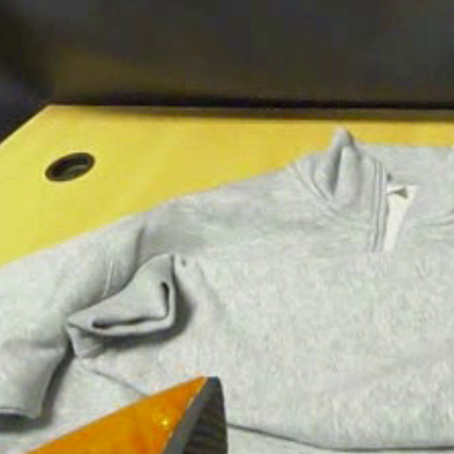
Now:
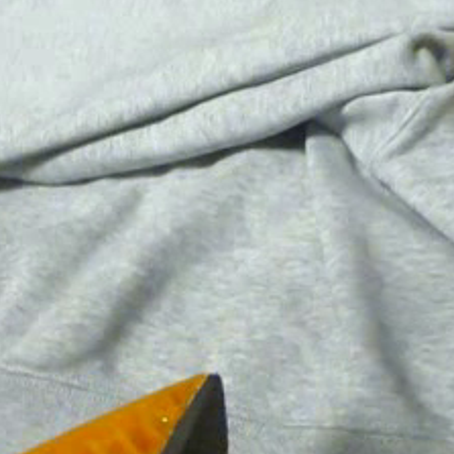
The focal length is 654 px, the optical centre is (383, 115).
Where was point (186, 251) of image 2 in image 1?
out of view
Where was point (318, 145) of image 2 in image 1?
out of view
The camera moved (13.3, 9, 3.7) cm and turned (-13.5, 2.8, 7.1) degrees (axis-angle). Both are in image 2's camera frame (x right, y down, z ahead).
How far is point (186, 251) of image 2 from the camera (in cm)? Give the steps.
In image 1: out of view, so can't triangulate
Estimated depth ≈ 24.3 cm
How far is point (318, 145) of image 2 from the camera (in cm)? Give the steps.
In image 1: out of view, so can't triangulate
Estimated depth ≈ 26.4 cm
